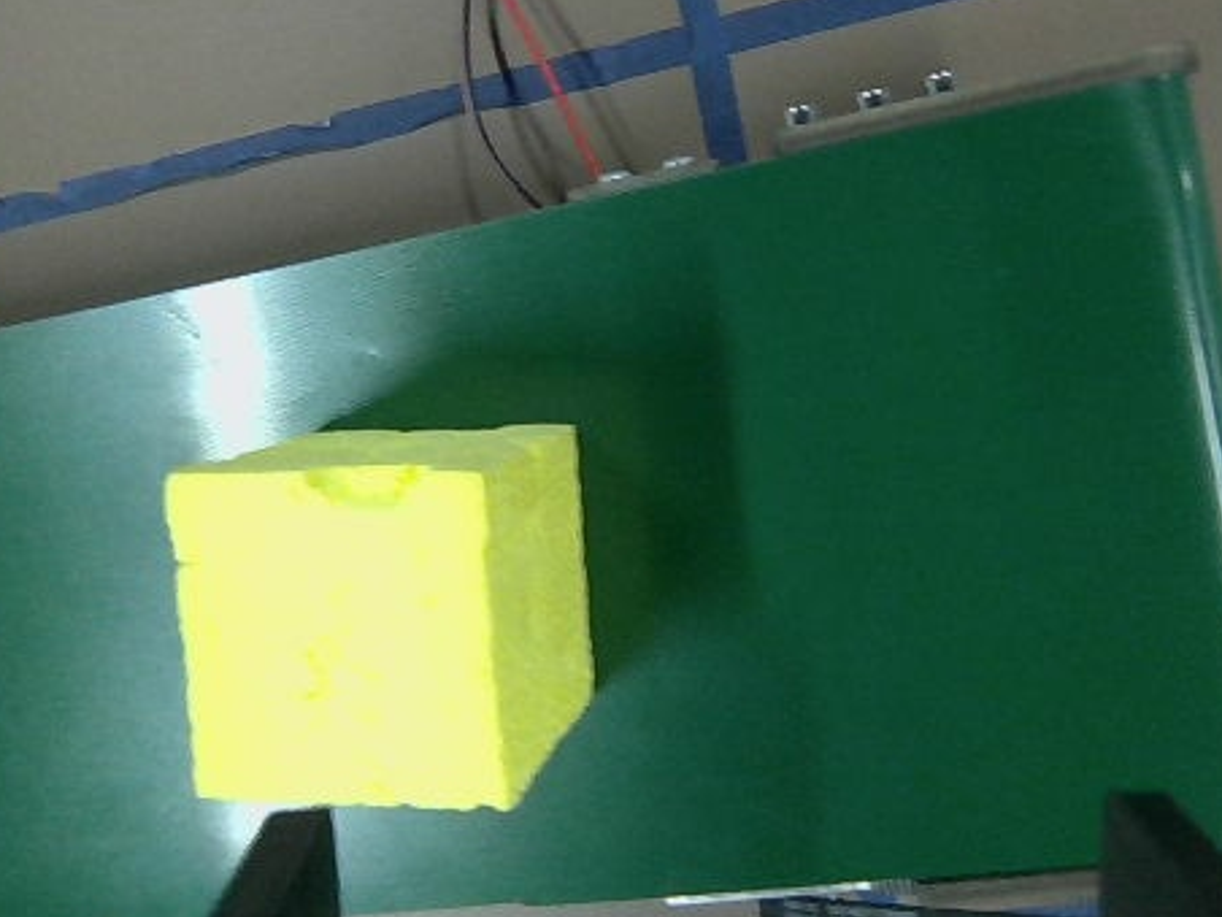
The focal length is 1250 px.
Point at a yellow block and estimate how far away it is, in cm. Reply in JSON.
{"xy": [379, 580], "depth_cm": 21.2}
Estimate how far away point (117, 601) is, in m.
0.293
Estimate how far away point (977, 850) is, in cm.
25.0
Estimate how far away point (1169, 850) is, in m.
0.129
